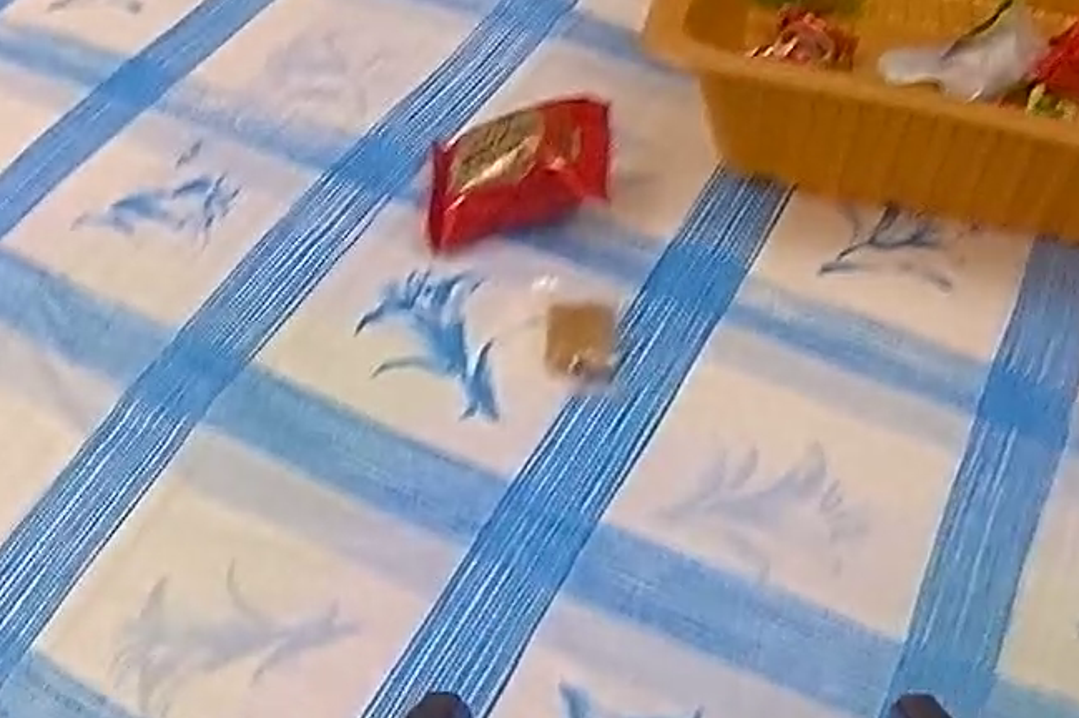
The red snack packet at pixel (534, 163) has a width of 37 millimeters.
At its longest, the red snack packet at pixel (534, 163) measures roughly 62 millimeters.
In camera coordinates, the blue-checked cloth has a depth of 350 millimeters.
